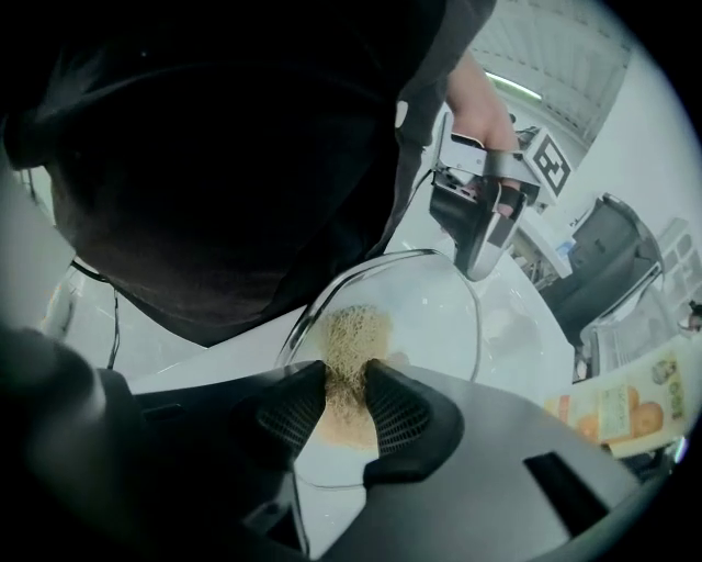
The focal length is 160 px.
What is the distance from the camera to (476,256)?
0.154 metres

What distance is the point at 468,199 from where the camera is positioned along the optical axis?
163 mm

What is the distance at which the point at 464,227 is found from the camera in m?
0.171

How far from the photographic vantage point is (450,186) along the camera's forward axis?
17.1 centimetres

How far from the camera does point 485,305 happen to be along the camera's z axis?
0.261m

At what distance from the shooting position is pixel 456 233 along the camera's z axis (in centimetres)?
18.2

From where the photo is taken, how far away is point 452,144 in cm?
12.4

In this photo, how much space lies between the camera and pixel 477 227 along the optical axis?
153 millimetres
